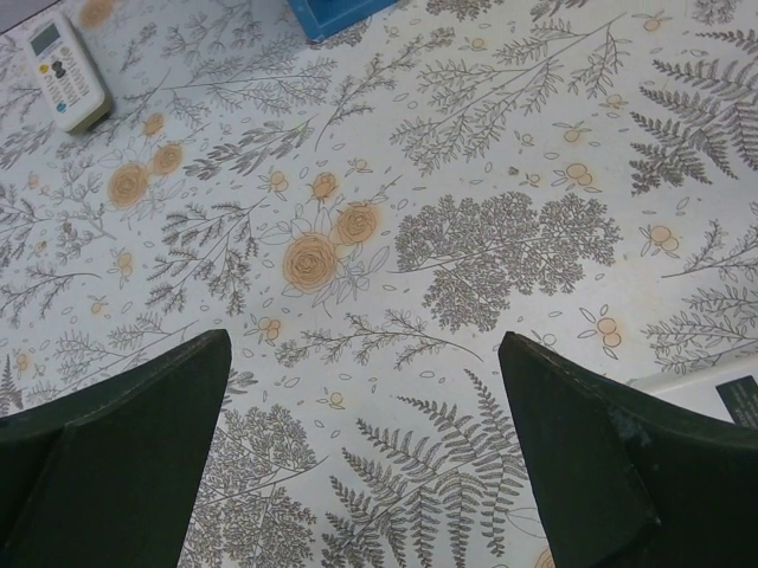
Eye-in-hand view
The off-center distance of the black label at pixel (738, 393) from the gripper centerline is 17.7 cm to the right.
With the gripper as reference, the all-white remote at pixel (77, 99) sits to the left.
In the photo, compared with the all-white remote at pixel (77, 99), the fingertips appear lower.
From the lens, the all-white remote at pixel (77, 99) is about 38.5 cm away.
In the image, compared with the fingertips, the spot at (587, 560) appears lower.
